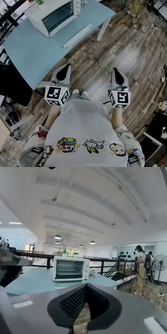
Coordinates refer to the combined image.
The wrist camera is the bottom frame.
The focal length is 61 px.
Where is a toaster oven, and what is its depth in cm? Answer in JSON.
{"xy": [70, 268], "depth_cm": 88.2}
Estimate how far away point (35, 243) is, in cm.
377.3
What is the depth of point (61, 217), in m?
3.68
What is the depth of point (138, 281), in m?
1.48
